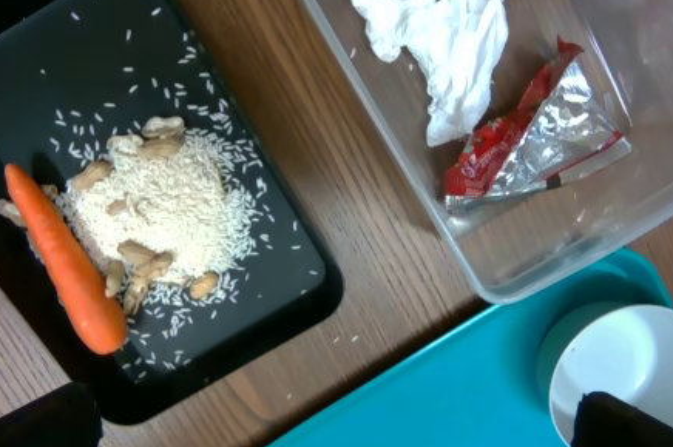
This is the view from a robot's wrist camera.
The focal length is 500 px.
[request] Teleop check — nudging the hand 16 cm forward, would it still be short of the black tray at [19, 54]?
[reply] yep
[request] I want to point straight at the black tray at [19, 54]. In my camera view, up or down?
[reply] up
[request] Using the camera on my hand, how far up or down is the teal tray at [437, 440] from where I point (cm)? No need to be exact.
[reply] down 24 cm
[request] The gripper tips — how far from the carrot at [94, 310] (cm)? No need to be exact.
[reply] 28 cm
[request] How far is the teal tray at [437, 440] displaced sideways from the gripper fingers (cm)? No need to be exact.
[reply] right 8 cm
[request] Looking at this frame, how far are the fingertips from the foil wrapper at [554, 141] (cm)? No need to be exact.
[reply] 27 cm
